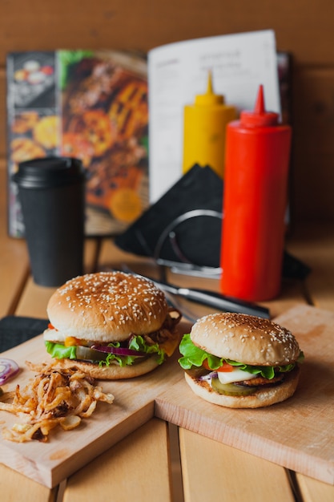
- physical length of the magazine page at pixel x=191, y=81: 10.2 inches
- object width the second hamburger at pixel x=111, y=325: 4.6 inches
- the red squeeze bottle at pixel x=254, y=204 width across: 2.6 inches
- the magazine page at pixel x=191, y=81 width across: 6.9 inches
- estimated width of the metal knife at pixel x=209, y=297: 0.6 inches
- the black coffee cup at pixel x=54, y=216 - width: 2.7 inches
